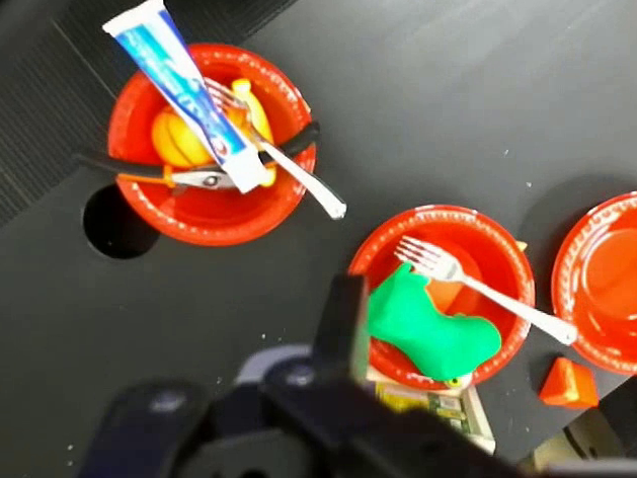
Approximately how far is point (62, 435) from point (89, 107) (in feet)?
2.700

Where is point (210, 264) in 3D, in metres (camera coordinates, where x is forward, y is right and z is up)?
(0.732, -0.101, -0.024)

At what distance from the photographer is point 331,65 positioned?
693 mm

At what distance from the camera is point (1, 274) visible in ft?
2.427

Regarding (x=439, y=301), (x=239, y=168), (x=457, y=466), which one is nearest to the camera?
(x=457, y=466)

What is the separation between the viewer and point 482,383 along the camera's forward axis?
738 millimetres

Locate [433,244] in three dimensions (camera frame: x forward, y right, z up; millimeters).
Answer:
(694, 109, -5)

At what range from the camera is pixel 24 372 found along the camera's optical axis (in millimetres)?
759

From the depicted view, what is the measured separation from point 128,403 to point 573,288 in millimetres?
637

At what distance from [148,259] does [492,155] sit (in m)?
0.342

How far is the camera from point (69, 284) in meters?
0.740

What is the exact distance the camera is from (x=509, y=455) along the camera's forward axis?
75.2cm

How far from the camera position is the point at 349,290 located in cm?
14.7

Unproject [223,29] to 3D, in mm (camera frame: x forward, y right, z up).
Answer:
(1407, -173, 389)

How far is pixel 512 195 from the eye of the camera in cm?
70.9

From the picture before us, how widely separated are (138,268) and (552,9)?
1.518 ft

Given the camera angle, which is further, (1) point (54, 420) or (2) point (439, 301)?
(1) point (54, 420)

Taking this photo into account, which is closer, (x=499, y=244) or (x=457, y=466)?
(x=457, y=466)

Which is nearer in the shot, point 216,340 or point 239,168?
point 239,168

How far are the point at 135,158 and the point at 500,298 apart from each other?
341 millimetres

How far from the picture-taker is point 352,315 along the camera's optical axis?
136 mm

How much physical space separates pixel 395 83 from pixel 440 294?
0.203 meters

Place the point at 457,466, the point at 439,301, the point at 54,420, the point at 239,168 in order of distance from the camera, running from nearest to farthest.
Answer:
1. the point at 457,466
2. the point at 239,168
3. the point at 439,301
4. the point at 54,420
